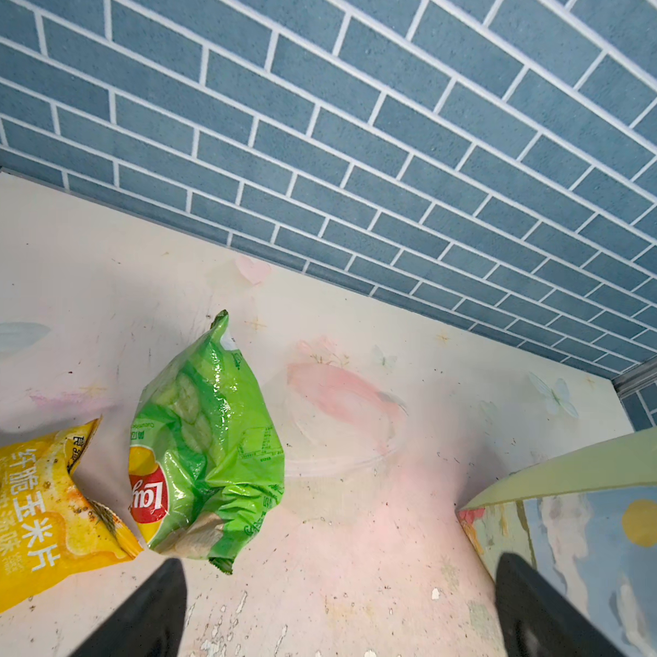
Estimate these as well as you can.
Report the distance the yellow packet lies ahead of the fingertips along the gripper's heading. (Unit: m) Around 0.112 m forward.
How far sideways must you move the gripper to be aligned with the yellow packet? (Unit: m) 0.226 m to the left to line up with the yellow packet.
How far should I advance the hand so its fingertips are level with the green chip bag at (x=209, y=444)? (Unit: m) 0.152 m along the approach axis.
The gripper needs to line up with the green chip bag; what side-to-side move does that take? (Unit: m) 0.097 m to the left, more or less.
